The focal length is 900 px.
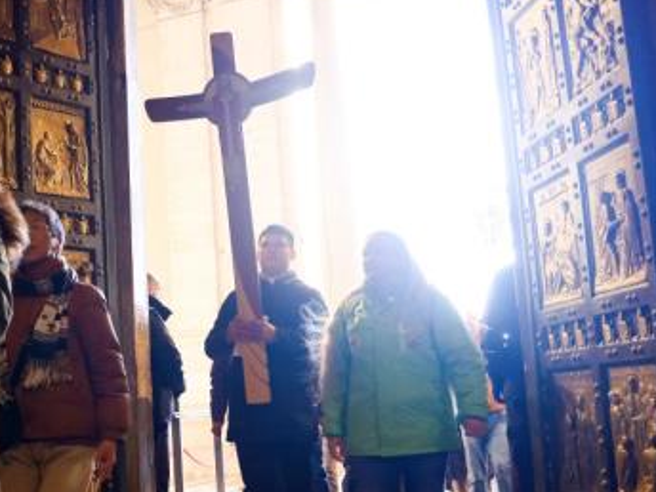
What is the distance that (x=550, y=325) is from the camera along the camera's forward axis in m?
4.37

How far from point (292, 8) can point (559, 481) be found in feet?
35.0

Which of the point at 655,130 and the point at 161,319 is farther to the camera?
the point at 161,319

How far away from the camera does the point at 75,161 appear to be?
5560 mm

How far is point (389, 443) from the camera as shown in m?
3.63

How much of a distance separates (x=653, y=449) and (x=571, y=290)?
85 cm

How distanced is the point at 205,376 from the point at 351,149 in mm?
4007

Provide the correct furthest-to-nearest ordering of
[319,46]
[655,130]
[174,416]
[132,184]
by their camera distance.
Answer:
[319,46] → [174,416] → [132,184] → [655,130]

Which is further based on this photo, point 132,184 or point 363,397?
point 132,184

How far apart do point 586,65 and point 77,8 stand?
3.37 metres

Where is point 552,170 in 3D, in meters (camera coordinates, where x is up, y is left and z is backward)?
(0.35, -1.05, -4.31)

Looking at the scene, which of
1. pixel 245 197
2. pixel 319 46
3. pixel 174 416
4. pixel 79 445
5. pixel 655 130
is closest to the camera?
pixel 79 445

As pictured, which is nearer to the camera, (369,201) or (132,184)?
(132,184)

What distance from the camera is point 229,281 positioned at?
13.4 m

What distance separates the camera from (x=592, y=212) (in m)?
3.99

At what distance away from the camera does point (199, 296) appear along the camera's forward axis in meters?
13.1

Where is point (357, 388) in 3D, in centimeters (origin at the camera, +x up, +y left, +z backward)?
(-60, -12, -377)

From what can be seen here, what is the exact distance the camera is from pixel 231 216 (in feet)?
14.4

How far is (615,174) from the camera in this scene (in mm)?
3794

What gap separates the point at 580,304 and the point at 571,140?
73 centimetres

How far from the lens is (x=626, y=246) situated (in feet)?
12.3

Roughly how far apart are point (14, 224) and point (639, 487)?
275 cm

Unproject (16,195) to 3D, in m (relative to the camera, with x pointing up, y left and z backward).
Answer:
(0.30, 1.82, -5.14)
